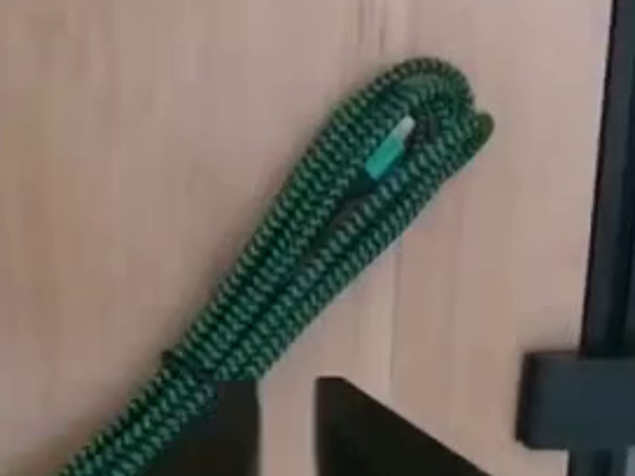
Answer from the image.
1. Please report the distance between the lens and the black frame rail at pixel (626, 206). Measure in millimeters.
221 mm
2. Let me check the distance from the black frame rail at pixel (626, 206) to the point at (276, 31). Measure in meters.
0.113 m
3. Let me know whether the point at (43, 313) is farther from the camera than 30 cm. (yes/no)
No
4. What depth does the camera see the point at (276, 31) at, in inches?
6.6 in
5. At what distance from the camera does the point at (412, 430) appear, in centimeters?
8.7 cm
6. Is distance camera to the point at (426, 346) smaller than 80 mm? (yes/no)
No
